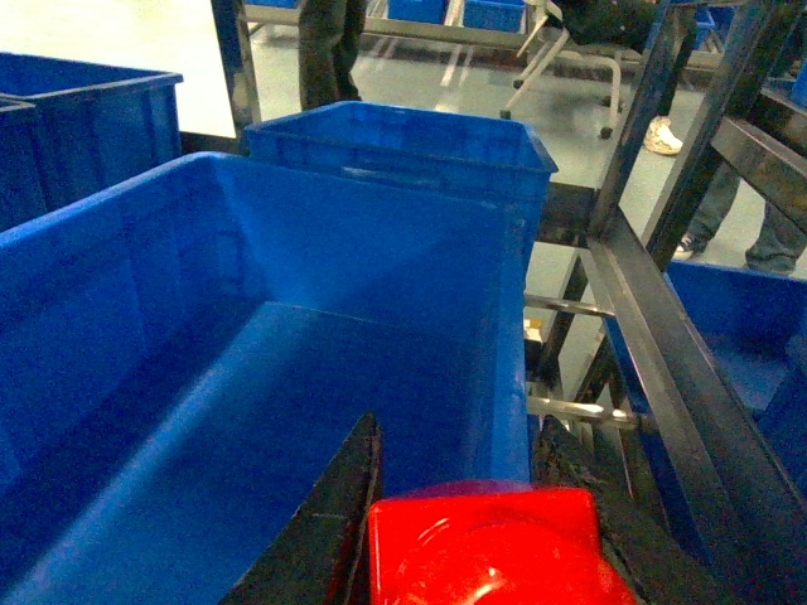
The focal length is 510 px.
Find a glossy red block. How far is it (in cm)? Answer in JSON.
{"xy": [486, 548], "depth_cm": 6.4}
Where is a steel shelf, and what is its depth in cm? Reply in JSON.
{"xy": [656, 366], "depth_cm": 56.2}
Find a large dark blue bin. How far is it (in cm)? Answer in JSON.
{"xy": [191, 377], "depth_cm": 46.1}
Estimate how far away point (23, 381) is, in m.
0.333
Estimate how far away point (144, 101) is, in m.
0.836
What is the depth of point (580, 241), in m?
0.903
